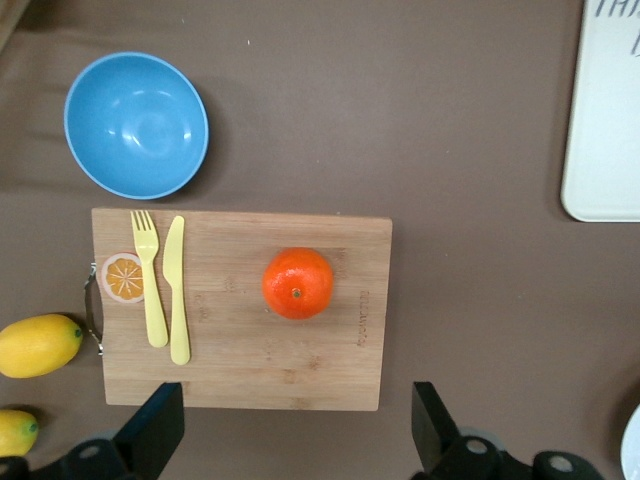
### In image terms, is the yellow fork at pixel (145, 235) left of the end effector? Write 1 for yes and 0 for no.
1

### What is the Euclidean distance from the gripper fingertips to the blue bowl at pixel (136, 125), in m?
0.357 meters

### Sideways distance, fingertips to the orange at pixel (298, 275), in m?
left 0.014 meters

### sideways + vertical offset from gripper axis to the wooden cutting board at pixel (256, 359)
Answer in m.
left 0.069 meters; down 0.099 meters

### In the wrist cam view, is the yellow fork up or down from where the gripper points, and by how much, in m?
up 0.049 meters

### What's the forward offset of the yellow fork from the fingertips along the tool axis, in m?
0.261 meters

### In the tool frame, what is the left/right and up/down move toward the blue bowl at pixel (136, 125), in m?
left 0.187 meters; up 0.165 meters

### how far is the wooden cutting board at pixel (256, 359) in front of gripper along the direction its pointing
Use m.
0.285 meters

